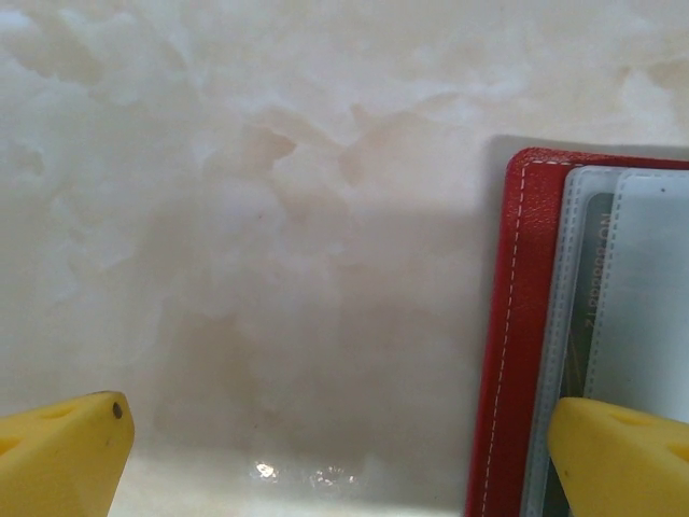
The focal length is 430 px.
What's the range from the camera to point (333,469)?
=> approx. 4.2 inches
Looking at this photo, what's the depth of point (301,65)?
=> approx. 4.2 inches
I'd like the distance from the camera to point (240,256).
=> approx. 4.3 inches
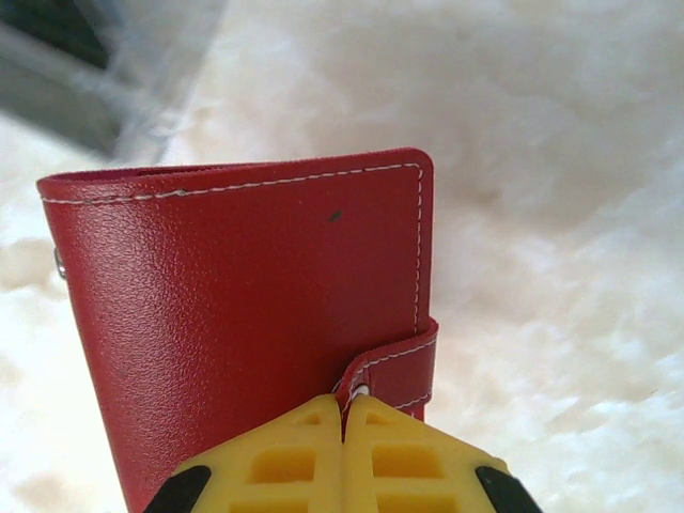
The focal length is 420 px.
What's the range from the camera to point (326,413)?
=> approx. 3.2 inches
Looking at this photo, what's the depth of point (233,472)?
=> approx. 2.5 inches
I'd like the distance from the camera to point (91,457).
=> approx. 8.2 inches
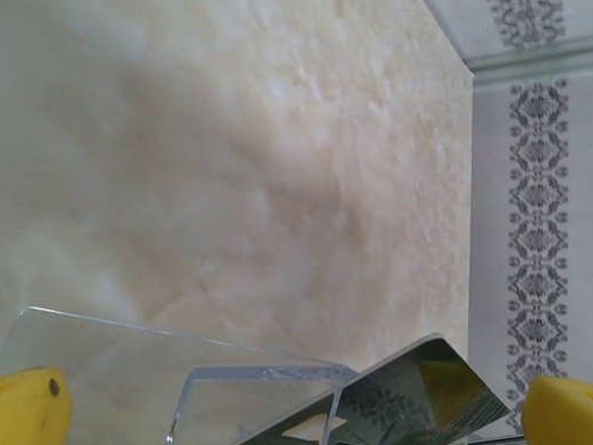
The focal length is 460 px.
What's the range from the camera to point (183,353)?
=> approx. 6.7 inches
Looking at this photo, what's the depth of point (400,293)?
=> approx. 14.5 inches
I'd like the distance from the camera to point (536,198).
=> approx. 23.8 inches
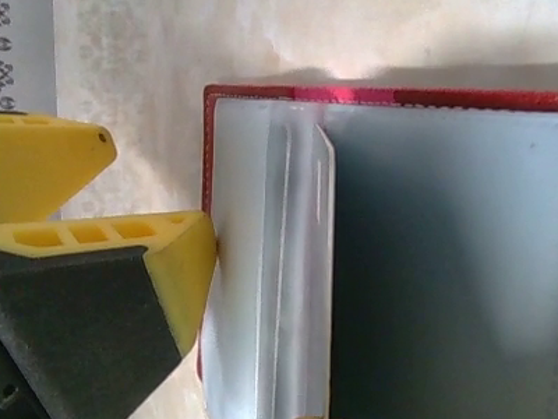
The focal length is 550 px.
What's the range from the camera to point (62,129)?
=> approx. 9.2 inches
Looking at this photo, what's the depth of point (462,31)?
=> approx. 3.5 inches
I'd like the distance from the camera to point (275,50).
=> approx. 5.8 inches
